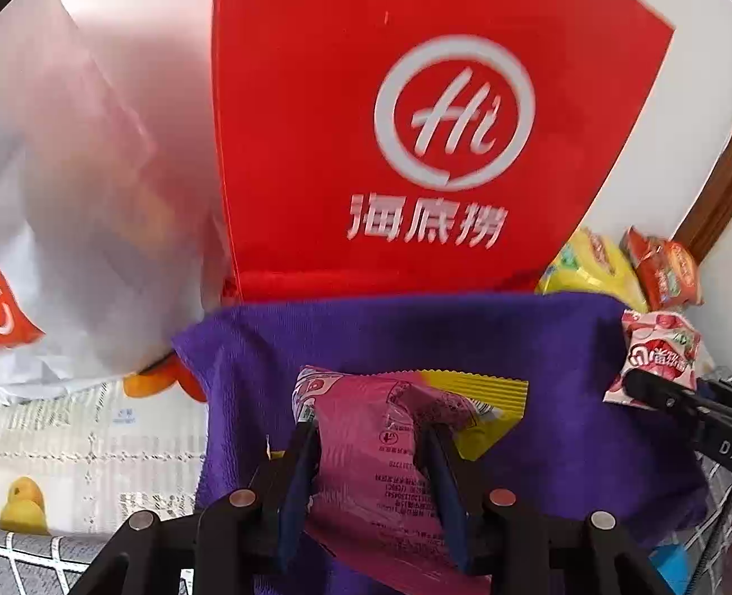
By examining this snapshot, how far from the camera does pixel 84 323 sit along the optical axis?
0.132 m

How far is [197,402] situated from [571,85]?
0.281 metres

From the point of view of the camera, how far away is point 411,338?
0.226 meters

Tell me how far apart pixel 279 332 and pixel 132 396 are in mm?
111

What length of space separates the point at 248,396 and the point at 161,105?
0.199 metres

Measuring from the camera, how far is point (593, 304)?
0.263m

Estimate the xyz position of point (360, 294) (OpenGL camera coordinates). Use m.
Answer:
(-0.003, 0.002, -0.223)

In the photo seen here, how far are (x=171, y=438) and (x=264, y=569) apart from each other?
14.9 centimetres

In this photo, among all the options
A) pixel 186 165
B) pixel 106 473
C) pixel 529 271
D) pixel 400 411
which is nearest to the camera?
pixel 400 411

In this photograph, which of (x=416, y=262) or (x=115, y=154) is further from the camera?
(x=416, y=262)

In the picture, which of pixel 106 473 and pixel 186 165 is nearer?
pixel 106 473

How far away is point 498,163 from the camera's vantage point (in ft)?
0.558

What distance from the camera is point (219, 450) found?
0.467 feet

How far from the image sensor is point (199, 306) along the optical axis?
8.10 inches

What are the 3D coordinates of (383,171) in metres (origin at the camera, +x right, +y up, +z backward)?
(0.009, 0.064, -0.168)

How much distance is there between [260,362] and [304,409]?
78mm

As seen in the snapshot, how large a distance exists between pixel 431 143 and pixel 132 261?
0.523ft

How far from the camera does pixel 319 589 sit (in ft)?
0.395

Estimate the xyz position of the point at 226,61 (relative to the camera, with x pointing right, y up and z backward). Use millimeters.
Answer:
(-56, 98, -109)

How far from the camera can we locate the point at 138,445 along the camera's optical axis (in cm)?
16.1

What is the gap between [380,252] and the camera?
206 mm

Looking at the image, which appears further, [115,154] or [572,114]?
[572,114]

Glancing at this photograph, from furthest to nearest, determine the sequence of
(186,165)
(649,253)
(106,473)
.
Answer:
(649,253) → (186,165) → (106,473)
